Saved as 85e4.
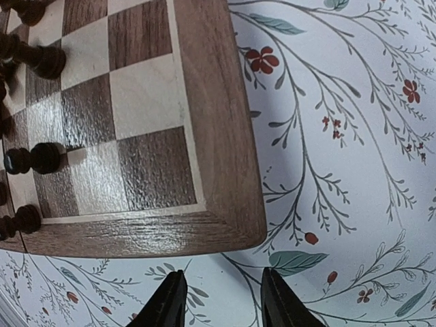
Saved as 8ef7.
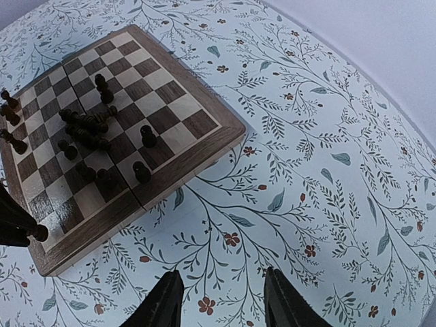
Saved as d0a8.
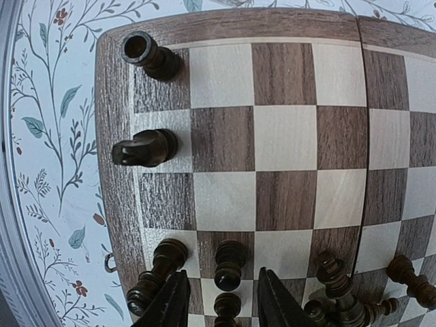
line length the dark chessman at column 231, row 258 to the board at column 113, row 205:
2.8 in.
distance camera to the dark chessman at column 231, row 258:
4.2 in.
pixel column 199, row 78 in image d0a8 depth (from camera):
4.1 in.
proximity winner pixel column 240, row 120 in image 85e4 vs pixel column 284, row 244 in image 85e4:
Pixel column 240, row 120 in image 85e4.
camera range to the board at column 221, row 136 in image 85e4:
3.4 in.
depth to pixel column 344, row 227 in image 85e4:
4.3 in.
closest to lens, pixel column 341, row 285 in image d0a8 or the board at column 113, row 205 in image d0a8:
Pixel column 341, row 285 in image d0a8.
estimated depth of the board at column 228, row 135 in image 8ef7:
10.1 in.
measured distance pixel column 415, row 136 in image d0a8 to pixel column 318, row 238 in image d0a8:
3.1 in.
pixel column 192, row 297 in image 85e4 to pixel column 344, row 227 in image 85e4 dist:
3.7 in.
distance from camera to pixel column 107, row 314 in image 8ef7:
7.4 in.
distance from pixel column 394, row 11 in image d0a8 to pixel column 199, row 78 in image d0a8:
5.8 in.
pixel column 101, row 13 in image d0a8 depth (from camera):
5.1 in.
